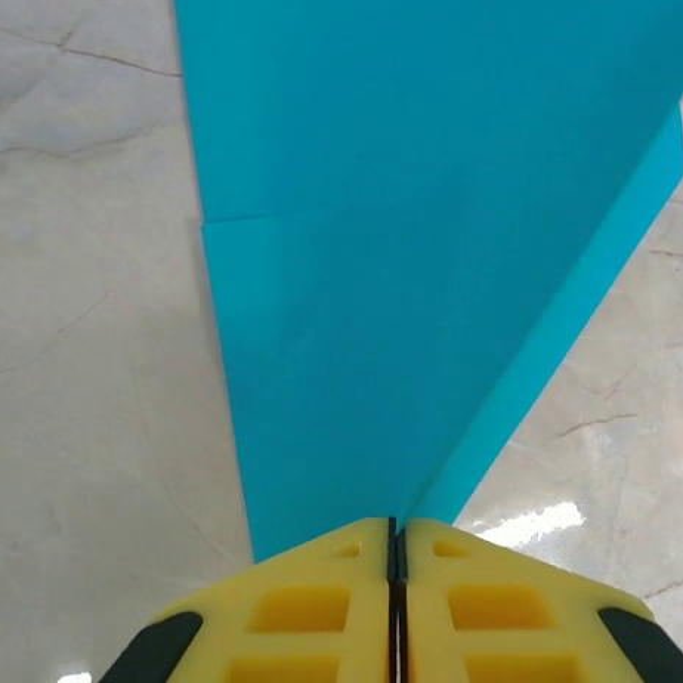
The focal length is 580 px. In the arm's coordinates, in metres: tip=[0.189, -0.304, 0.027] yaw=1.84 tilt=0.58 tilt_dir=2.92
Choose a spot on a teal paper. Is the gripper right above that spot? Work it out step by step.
Teal paper: pixel (441, 154)
Going straight down, the gripper lands at: (377, 529)
Error right in the image: about 0.013 m
Error up in the image: about 0.069 m
Image right, in the arm's axes = (cos(yaw), sin(yaw)) = (cos(1.84), sin(1.84)) = (-0.266, 0.964)
Image up, in the arm's axes = (-sin(yaw), cos(yaw)) = (-0.964, -0.266)
Move = error right * image right + error up * image up = 0.013 * (-0.266, 0.964) + 0.069 * (-0.964, -0.266) = (-0.070, -0.006) m
New position = tip + move = (0.189, -0.304) + (-0.070, -0.006) = (0.119, -0.310) m
Distance to move = sqrt((-0.070)^2 + (-0.006)^2) = 0.070 m
Lined up (within 0.02 m)? 0.070 >= 0.02, so no
